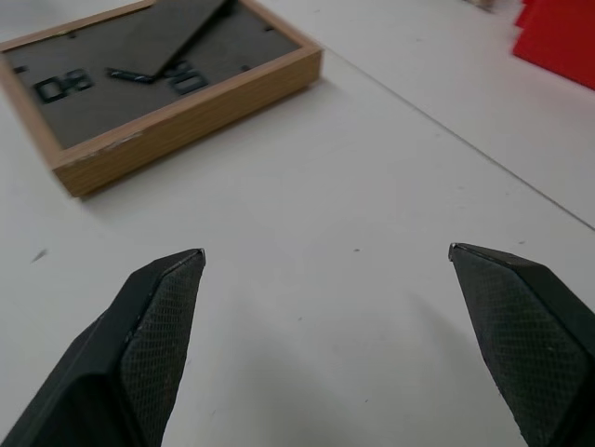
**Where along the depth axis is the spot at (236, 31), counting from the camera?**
24.0 centimeters.

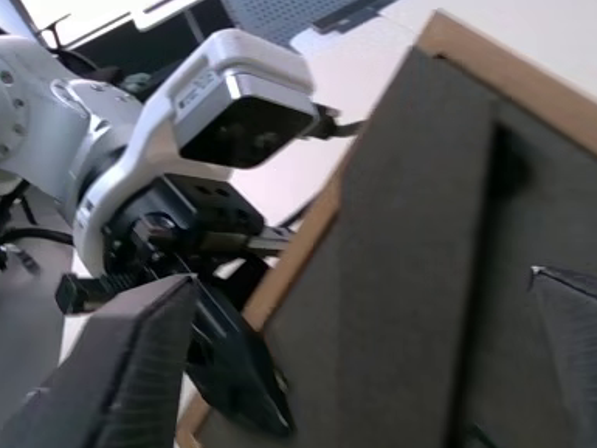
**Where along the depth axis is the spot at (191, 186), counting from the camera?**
22.5 centimeters.

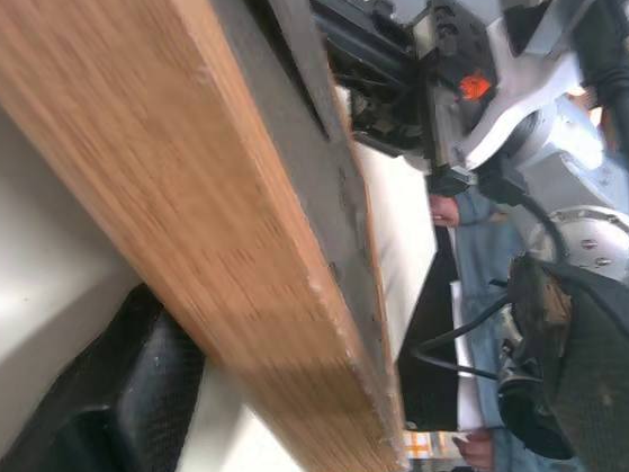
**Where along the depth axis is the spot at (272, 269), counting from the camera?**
6.1 centimeters.

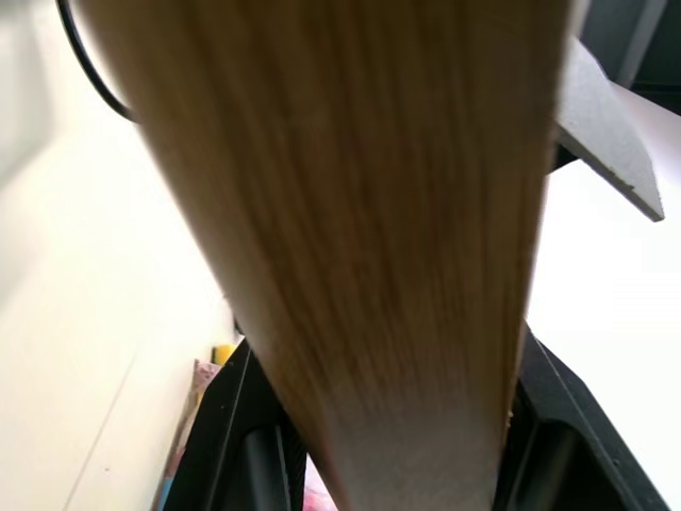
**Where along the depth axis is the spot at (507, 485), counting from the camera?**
6.4 centimeters.

